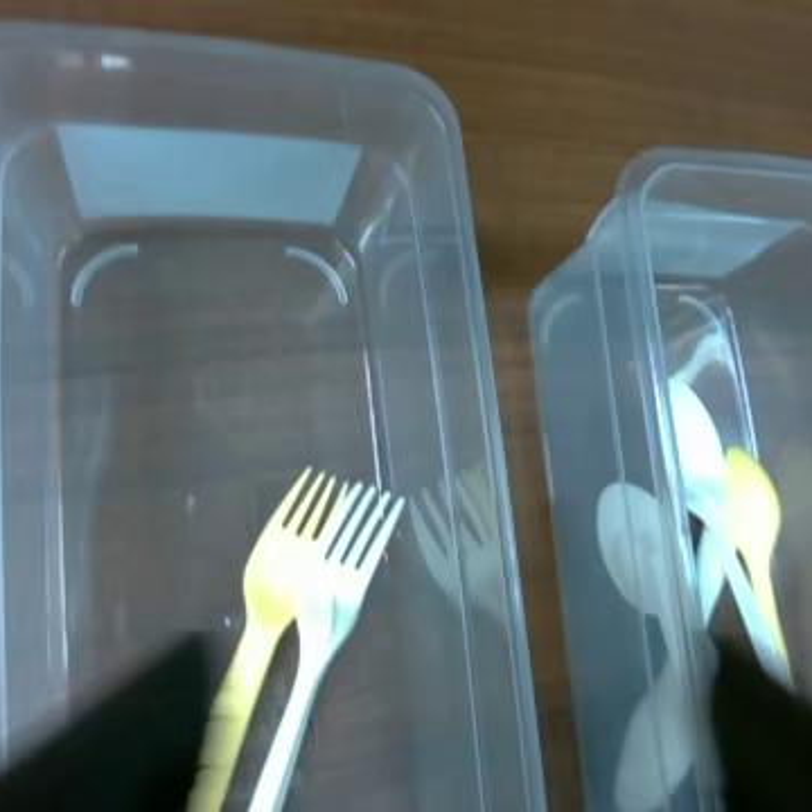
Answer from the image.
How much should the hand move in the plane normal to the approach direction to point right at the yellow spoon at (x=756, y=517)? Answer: Right: 0.131 meters / down: 0.116 meters.
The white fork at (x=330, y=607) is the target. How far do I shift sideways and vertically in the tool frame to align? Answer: Left: 0.049 meters / down: 0.113 meters.
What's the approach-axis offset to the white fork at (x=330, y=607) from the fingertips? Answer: Approx. 0.139 meters.
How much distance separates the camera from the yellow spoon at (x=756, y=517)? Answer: Approx. 0.328 meters.
